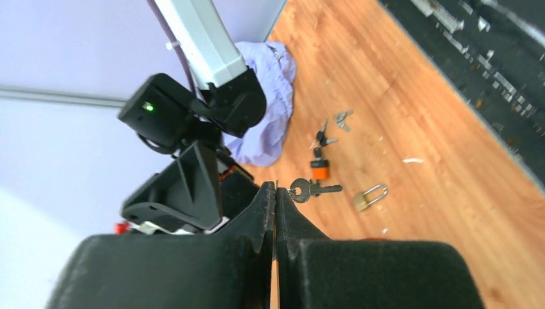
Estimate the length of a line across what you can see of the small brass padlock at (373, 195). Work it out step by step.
Physical size ~ 7.2 cm
Edge pixels: (354, 205), (387, 188)
Size in the image = sqrt((387 - 354)**2 + (205 - 188)**2) = 37 px
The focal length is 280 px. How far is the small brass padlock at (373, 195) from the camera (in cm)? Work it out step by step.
Distance = focal length * physical size / size in the image = 280 * 7.2 / 37 = 54.5 cm
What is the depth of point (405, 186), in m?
0.464
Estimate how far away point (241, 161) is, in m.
0.860
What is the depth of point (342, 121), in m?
0.577
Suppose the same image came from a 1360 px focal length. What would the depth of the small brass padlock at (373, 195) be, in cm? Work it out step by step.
Distance = focal length * physical size / size in the image = 1360 * 7.2 / 37 = 264.6 cm
